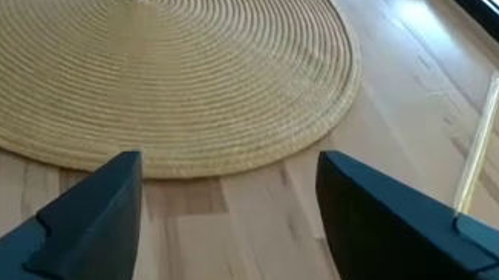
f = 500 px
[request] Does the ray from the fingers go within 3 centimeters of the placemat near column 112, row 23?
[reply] No
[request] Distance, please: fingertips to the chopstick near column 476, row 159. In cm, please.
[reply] 28.1 centimeters
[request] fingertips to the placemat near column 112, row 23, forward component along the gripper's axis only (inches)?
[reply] 9.7 inches
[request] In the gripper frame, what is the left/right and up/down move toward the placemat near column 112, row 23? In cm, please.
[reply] Left by 6.5 centimeters and down by 2.6 centimeters
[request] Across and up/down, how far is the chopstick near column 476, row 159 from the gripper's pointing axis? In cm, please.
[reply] Right by 17.7 centimeters and down by 10.3 centimeters
